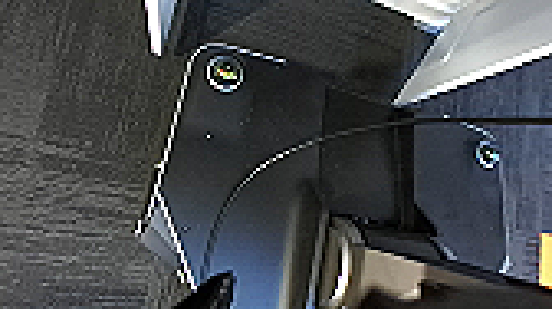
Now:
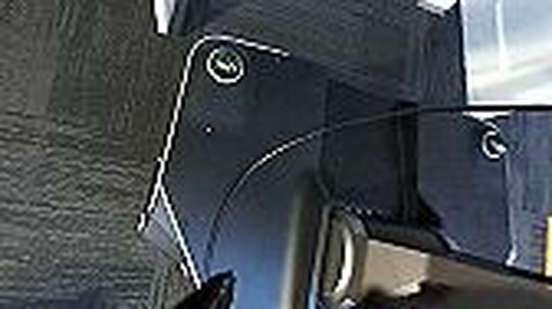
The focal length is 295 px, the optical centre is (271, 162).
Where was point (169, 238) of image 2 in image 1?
[165, 244]
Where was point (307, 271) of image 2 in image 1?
[303, 280]
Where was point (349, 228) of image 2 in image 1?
[346, 236]
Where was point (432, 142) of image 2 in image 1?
[426, 152]
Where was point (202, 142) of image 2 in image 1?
[201, 149]
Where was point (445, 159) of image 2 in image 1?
[439, 168]
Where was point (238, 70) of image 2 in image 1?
[238, 77]
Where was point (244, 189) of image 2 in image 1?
[241, 197]
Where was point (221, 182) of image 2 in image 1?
[220, 188]
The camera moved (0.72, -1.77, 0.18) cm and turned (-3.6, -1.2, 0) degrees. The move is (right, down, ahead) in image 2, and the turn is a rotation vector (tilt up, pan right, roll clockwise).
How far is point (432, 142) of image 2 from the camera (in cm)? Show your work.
Same point in image 1: (426, 152)
Lens distortion: small
With the camera's turn undone = (426, 152) rotated by (3.6, 1.2, 0) degrees = (435, 133)
Shift in y = 133 - 142 = -9 px, too small to triangulate
Depth by eye ≈ 55.3 cm
